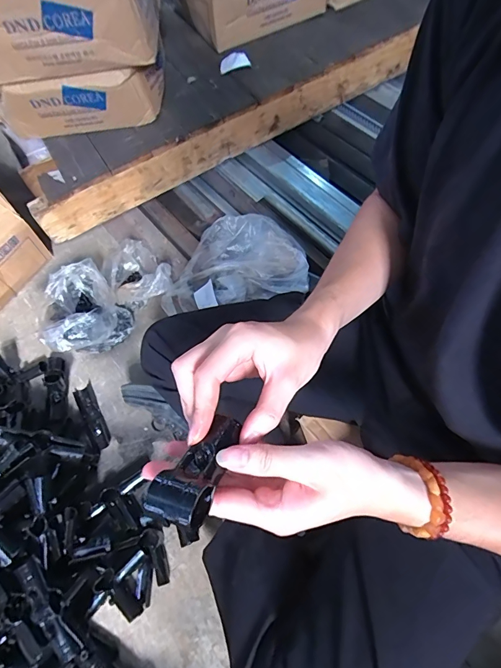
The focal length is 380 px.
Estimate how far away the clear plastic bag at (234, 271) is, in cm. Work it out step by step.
Endpoints: (161, 300), (308, 275)
Actual size ≈ 29.9 cm
Apparent size = √((308 − 161)² + (300 − 275)²) = 149 px
Depth = focal length × actual size ÷ apparent size = 380 × 29.9 ÷ 149 = 76.3 cm
